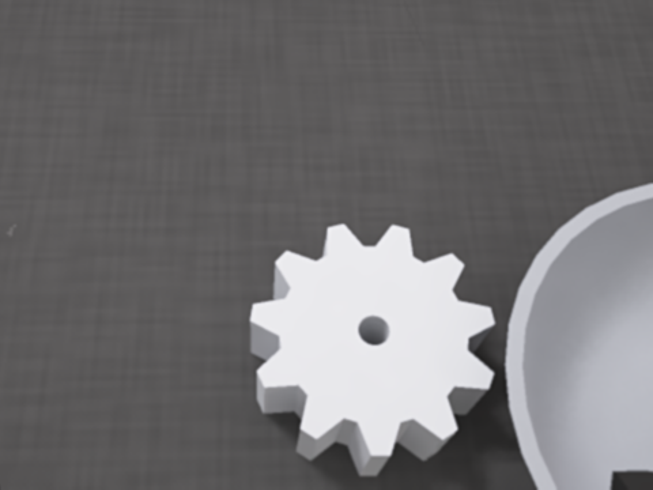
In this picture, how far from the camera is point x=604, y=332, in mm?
It's about 166 millimeters away.
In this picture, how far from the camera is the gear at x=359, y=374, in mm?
It's about 144 millimeters away.
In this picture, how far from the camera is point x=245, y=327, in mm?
It's about 165 millimeters away.
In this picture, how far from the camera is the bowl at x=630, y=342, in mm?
It's about 167 millimeters away.
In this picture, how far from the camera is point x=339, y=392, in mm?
It's about 142 millimeters away.
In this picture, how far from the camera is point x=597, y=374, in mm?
It's about 163 millimeters away.
